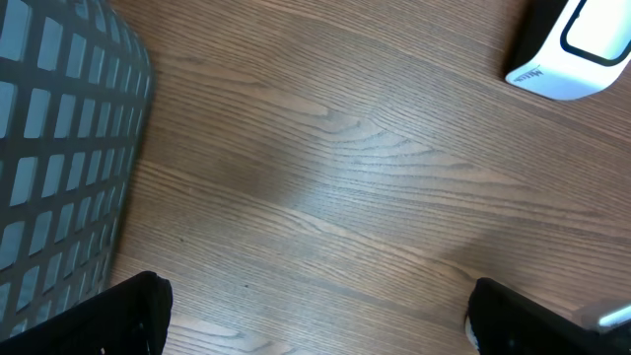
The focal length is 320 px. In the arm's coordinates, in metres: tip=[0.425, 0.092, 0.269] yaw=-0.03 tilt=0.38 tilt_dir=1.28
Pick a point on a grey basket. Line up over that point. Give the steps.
Grey basket: pixel (77, 74)
Where the gripper would land: (292, 186)
Gap right in the image ~ -0.131 m
Gap up in the image ~ 0.085 m
Image right, in the arm's axes = (cos(yaw), sin(yaw)) = (cos(-0.03), sin(-0.03)) = (1.000, -0.030)
Image up, in the arm's axes = (-sin(yaw), cos(yaw)) = (0.030, 1.000)
Move = gap right * image right + gap up * image up = -0.131 * (1.000, -0.030) + 0.085 * (0.030, 1.000) = (-0.128, 0.089) m
Target = tip + move = (0.425, 0.092) + (-0.128, 0.089) = (0.297, 0.181) m
Length of the move = sqrt((-0.128)**2 + 0.089**2) = 0.156 m
Lined up already (within 0.02 m)? 0.156 >= 0.02, so no
